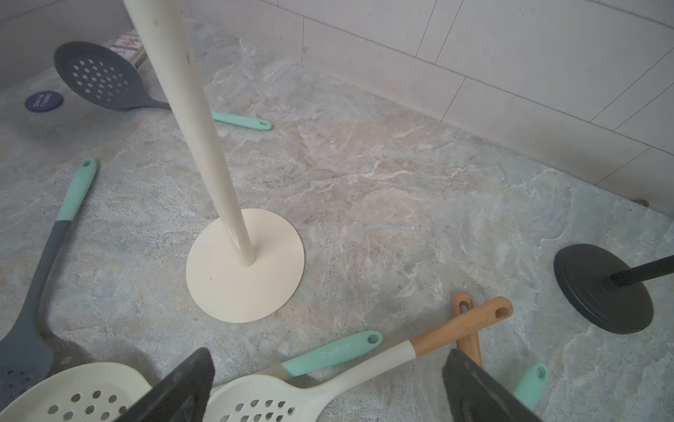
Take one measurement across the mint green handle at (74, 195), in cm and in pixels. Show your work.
Actual size ≈ 9.9 cm
Endpoints: (63, 220), (92, 157)
Apparent size = √((92 - 63)² + (220 - 157)²) = 69 px
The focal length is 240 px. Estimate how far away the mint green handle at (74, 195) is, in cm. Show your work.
Distance = focal length · actual size / apparent size = 240 · 9.9 / 69 = 34.4 cm
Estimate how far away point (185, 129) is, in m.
0.137
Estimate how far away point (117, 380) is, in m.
0.227
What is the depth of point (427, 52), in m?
0.424
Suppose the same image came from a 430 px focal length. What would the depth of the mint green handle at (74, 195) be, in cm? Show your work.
Distance = focal length · actual size / apparent size = 430 · 9.9 / 69 = 61.7 cm
